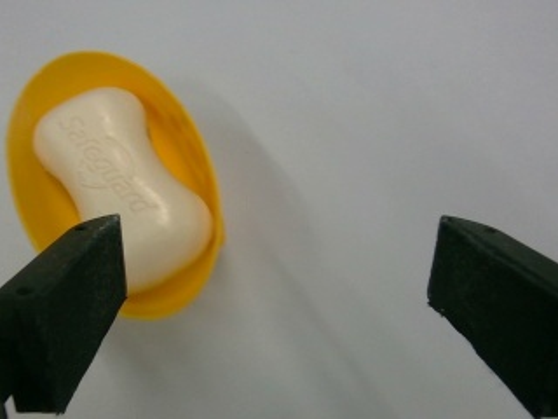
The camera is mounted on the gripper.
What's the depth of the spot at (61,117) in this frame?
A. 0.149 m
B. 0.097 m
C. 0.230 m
A.
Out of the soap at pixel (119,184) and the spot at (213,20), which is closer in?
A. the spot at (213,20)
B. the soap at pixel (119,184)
B.
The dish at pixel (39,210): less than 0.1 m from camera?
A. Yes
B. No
B.
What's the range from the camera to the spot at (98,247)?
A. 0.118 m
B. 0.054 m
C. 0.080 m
C.
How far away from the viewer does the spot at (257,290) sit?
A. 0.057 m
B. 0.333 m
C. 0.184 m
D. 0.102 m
C.
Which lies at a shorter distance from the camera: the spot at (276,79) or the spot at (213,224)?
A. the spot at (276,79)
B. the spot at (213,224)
B.
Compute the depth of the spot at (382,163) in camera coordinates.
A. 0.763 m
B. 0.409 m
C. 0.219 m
C.
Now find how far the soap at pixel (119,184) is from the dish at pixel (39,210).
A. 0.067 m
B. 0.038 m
B.
